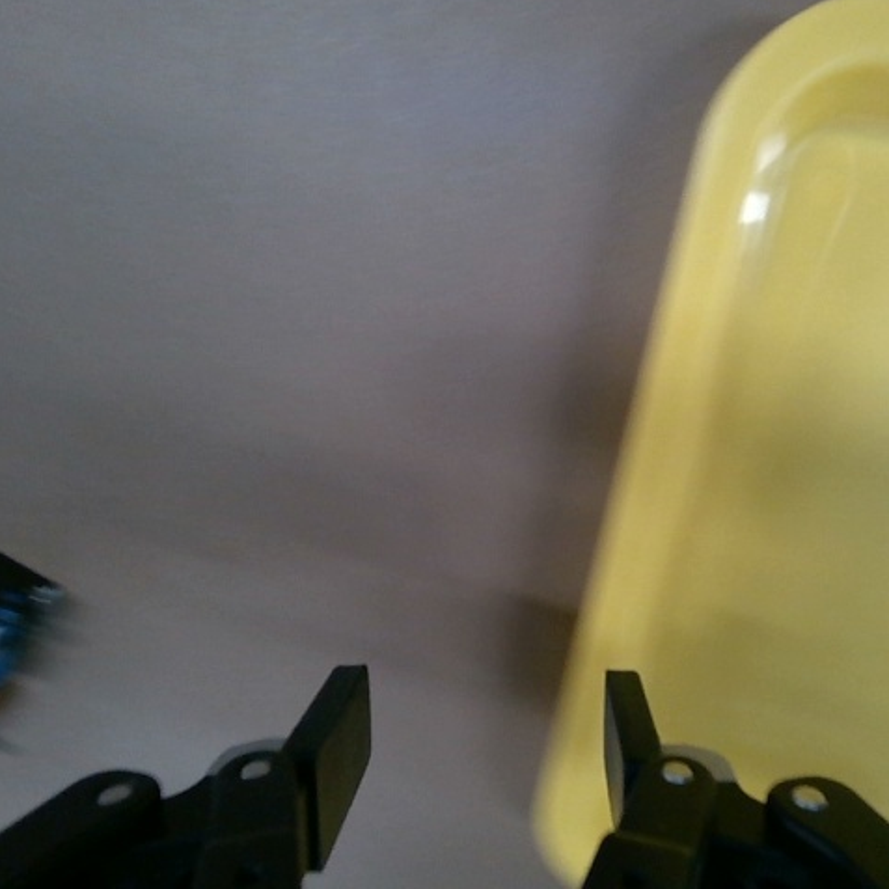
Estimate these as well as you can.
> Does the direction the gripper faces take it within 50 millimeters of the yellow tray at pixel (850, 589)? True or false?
false
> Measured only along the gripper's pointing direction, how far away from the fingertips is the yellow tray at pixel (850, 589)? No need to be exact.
6 centimeters
